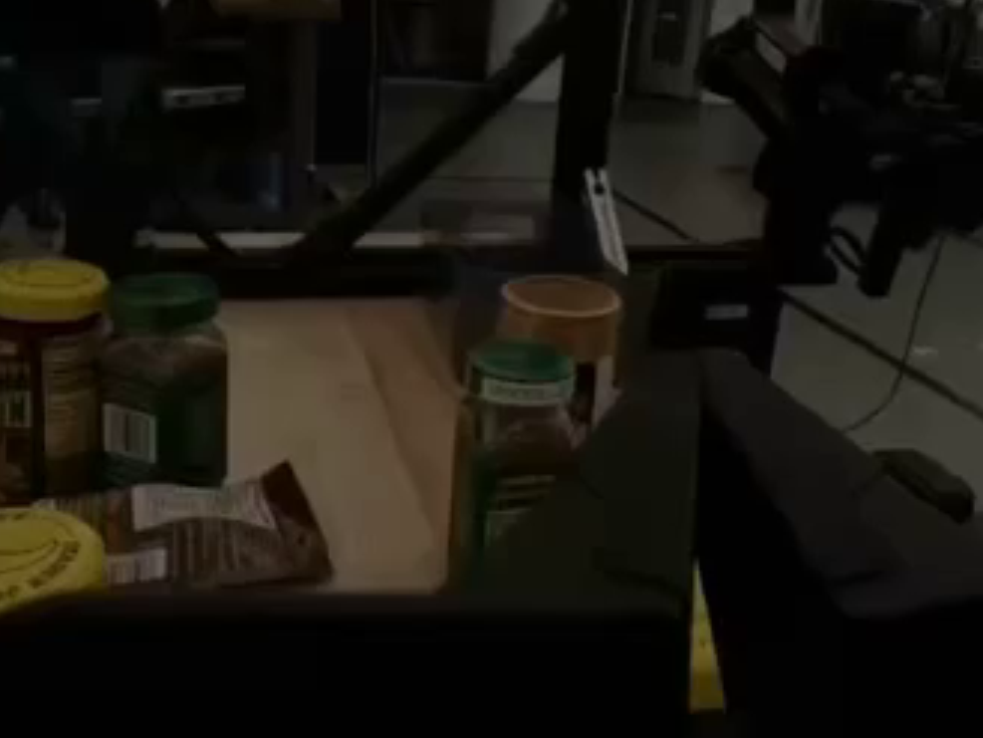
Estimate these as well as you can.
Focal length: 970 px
Would the yellow-lidded jar located at (1, 557) sit on the right once the photo is rotated through 180 degrees?
yes
If the green-lidded spice jar located at (521, 383) were pushed straight toward the yellow-lidded jar located at (1, 557), which way would it move from the camera's view, right or left?
left
Trimming the image from the bottom edge upward, which of the yellow-lidded jar located at (1, 557) or the green-lidded spice jar located at (521, 383) stays visible longer?
the green-lidded spice jar
